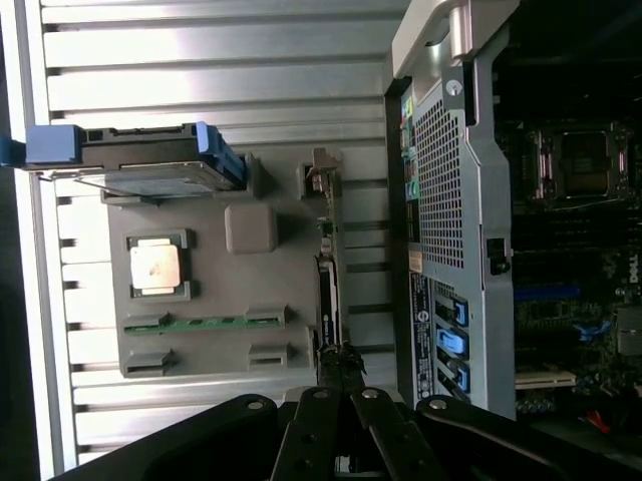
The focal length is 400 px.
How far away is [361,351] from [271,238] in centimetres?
19.4

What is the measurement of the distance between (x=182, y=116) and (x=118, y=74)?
7.1 centimetres

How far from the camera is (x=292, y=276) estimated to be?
37.1 centimetres

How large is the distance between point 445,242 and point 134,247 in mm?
264

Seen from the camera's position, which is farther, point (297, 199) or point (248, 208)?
point (297, 199)

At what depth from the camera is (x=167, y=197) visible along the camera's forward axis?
0.361 m

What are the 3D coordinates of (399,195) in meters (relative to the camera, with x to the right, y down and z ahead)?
(0.072, -0.045, 0.359)

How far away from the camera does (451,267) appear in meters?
0.257

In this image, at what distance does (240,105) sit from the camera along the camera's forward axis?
36.9cm

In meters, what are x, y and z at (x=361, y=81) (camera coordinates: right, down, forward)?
(0.039, -0.154, 0.372)

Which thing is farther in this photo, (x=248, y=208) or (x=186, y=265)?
(x=186, y=265)

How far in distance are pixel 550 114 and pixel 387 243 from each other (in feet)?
0.619

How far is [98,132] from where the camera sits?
21.6cm

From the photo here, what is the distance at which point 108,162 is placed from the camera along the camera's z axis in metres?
0.216

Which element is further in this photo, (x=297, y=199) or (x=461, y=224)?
(x=297, y=199)

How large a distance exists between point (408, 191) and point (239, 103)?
0.177 meters

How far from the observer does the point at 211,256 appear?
0.367 meters

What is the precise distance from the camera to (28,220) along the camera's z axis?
36.7cm

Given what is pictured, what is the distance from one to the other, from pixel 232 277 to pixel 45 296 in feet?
0.589

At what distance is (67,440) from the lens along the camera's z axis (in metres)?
0.377

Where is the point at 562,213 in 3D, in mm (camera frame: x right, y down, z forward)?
(223, -29, 361)
